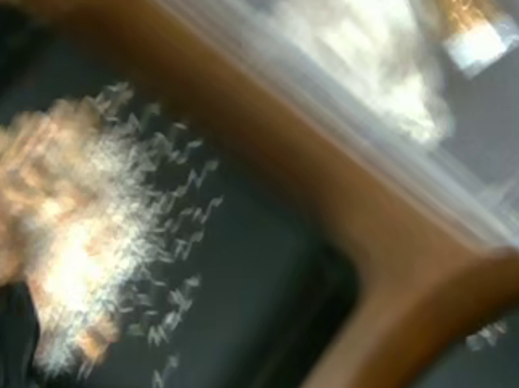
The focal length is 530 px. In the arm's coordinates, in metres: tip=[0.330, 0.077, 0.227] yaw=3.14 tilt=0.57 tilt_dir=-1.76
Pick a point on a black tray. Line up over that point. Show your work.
Black tray: at (273, 301)
Where the gripper would land: (249, 212)
Error right in the picture ≈ 0.016 m
Error up in the picture ≈ -0.055 m
Picture right, in the arm's axes = (cos(yaw), sin(yaw)) = (cos(3.14), sin(3.14)) = (-1.000, 0.002)
Picture up, in the arm's axes = (-sin(yaw), cos(yaw)) = (-0.002, -1.000)
Move = error right × picture right + error up × picture up = 0.016 × (-1.000, 0.002) + (-0.055) × (-0.002, -1.000) = (-0.016, 0.055) m
Goal = tip + move = (0.330, 0.077) + (-0.016, 0.055) = (0.314, 0.132) m
Length of the move = √((-0.016)² + 0.055²) = 0.057 m
Lined up before moving (within 0.02 m)? 0.057 ≥ 0.02, so no
